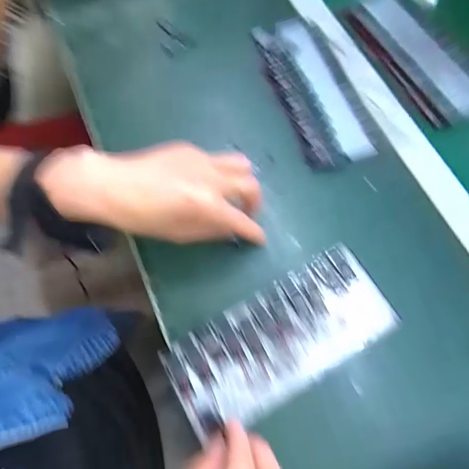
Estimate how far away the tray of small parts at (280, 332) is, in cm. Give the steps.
Edge pixels: (180, 403), (376, 284)
Physical span ≈ 20.1 cm
Span in the image = sqrt((376 - 180)^2 + (403 - 284)^2) = 229 px
Focal length ≈ 330 px
Depth = focal length * physical span / span in the image = 330 * 20.1 / 229 = 29.0 cm
